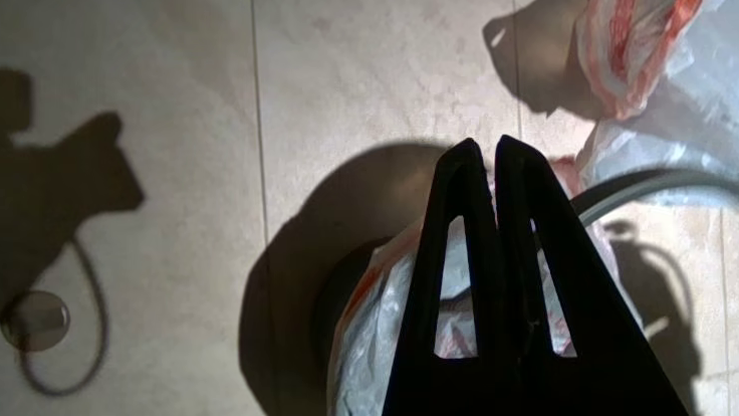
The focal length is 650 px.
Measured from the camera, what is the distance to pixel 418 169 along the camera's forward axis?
2.499ft

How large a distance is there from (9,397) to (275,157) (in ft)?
1.157

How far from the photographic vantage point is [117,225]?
69.7cm

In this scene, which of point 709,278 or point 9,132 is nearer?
point 9,132

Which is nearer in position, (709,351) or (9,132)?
(9,132)

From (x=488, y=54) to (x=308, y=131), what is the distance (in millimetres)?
237

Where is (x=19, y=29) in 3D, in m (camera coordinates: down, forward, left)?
(-0.178, 0.671, 0.345)

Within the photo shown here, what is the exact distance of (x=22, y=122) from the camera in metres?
0.675

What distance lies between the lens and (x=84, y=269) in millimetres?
691

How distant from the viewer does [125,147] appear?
695 millimetres

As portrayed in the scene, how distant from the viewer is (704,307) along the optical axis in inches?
34.09

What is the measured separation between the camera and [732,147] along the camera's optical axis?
650 mm

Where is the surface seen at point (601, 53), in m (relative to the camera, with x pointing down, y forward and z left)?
(-0.178, 0.720, -0.267)

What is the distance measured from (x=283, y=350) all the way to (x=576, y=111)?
456 mm

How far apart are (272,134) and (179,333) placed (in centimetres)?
23.4

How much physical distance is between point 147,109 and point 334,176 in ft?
0.683

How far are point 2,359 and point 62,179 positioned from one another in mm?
185

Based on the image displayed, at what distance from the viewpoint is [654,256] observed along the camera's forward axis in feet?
2.762

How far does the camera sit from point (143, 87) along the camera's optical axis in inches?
27.43

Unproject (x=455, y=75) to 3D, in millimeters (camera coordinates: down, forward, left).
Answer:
(-158, 766, -103)
